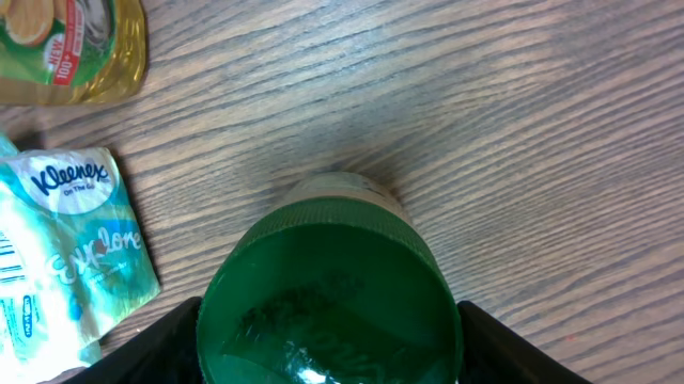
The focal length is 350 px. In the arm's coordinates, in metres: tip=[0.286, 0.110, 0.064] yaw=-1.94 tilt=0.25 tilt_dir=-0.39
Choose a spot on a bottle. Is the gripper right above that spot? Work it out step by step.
Bottle: at (72, 41)
Where the gripper would land: (338, 317)
Offset right in the picture ≈ -0.088 m
Offset up in the picture ≈ 0.080 m
Picture right, in the arm's axes = (cos(yaw), sin(yaw)) = (cos(-1.94), sin(-1.94)) = (-0.361, -0.933)
Picture up, in the arm's axes = (-sin(yaw), cos(yaw)) = (0.933, -0.361)
Move = offset right × picture right + offset up × picture up = -0.088 × (-0.361, -0.933) + 0.080 × (0.933, -0.361) = (0.106, 0.053) m
Goal = tip + move = (0.286, 0.110) + (0.106, 0.053) = (0.392, 0.163) m
Distance to move = √(0.106² + 0.053²) = 0.119 m
Lined up (within 0.02 m)? 0.119 ≥ 0.02, so no
